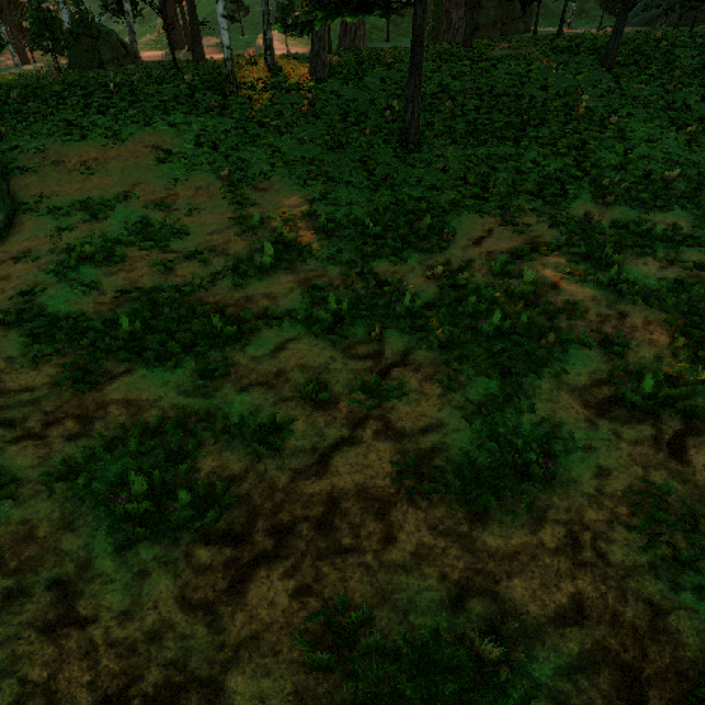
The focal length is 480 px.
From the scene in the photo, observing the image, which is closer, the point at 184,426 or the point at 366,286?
the point at 184,426

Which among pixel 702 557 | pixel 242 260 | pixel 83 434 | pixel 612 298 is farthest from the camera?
pixel 242 260

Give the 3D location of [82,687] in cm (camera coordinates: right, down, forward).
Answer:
(-258, 320, 413)

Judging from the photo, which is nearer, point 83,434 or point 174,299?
point 83,434

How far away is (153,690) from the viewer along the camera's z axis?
13.7ft

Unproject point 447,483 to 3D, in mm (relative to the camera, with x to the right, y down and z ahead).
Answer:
(1227, 1748, 6327)

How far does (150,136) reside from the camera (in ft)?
55.0

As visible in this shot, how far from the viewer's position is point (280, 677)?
172 inches

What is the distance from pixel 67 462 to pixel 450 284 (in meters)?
8.17

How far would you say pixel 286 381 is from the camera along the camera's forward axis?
27.1 ft

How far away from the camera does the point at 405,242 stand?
42.5 ft

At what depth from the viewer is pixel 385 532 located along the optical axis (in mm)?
5744

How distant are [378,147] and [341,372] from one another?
1146 centimetres

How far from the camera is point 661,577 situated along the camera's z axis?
5.29 metres

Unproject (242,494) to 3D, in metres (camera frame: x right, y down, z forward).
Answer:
(-1.49, 1.91, 6.20)

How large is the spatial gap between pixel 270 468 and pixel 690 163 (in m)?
17.4

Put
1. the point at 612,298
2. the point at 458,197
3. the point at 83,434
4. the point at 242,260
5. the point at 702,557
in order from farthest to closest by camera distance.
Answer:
the point at 458,197 → the point at 242,260 → the point at 612,298 → the point at 83,434 → the point at 702,557

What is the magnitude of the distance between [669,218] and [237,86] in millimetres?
15707

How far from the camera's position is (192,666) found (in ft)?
14.4

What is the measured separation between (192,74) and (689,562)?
74.8 ft

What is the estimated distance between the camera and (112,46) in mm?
29455

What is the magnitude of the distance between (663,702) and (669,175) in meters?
16.1

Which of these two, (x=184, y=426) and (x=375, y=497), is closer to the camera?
(x=375, y=497)
